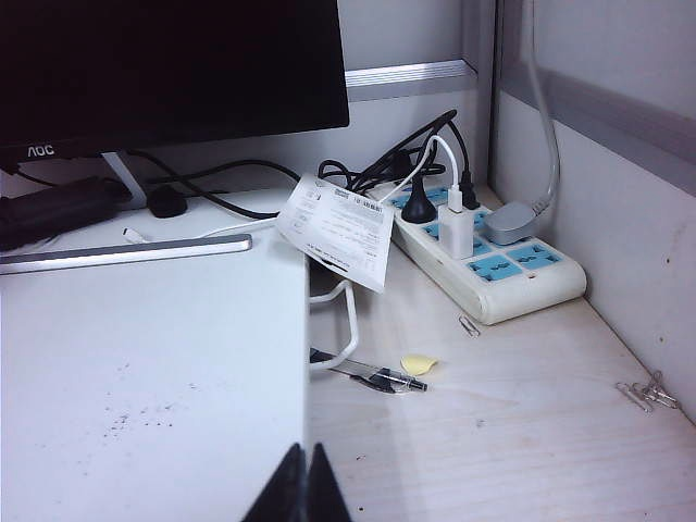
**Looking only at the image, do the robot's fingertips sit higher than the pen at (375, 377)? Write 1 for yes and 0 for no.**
0.

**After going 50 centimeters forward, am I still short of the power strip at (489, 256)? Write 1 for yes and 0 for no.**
0

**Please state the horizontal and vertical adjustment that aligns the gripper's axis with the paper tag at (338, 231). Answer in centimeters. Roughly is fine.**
In the gripper's frame, pointing the fingers straight at the paper tag at (338, 231) calls for a shift of 1 centimeter left and 13 centimeters down.

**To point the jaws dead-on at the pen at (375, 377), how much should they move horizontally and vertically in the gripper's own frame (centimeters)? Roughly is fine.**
To line the gripper up with the pen at (375, 377) in its own frame, it should move 2 centimeters right and 18 centimeters down.

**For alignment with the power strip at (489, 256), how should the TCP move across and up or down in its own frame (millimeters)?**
It's 120 millimeters right and 140 millimeters down in the gripper's frame.

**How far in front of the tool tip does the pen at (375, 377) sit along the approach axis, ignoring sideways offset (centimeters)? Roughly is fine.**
About 20 centimeters, forward only.

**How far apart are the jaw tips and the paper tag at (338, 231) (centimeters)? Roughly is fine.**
I estimate 36 centimeters.

